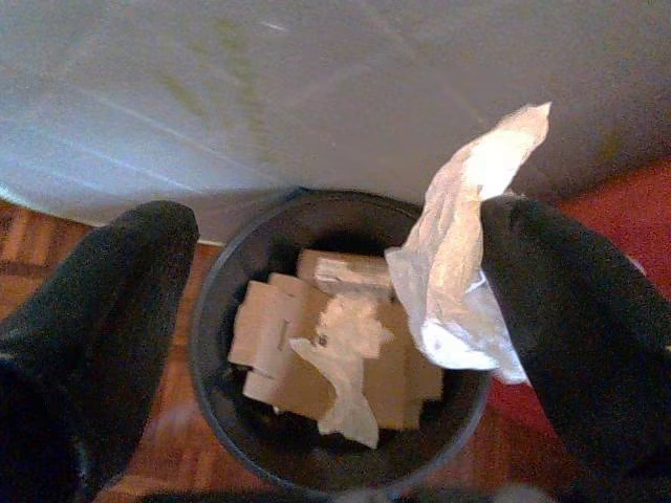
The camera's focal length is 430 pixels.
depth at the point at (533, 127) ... 11.2cm
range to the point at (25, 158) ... 44.5cm
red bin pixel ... Not in this picture
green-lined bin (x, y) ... Can't see any green-lined bin
